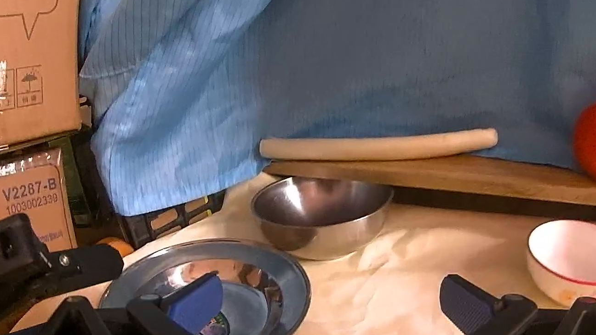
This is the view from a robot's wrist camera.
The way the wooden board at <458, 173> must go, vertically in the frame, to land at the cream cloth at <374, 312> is down.
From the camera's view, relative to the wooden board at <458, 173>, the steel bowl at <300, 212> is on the left.
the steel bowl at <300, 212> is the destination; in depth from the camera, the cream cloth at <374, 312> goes farther
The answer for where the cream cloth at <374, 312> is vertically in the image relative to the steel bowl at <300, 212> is down.
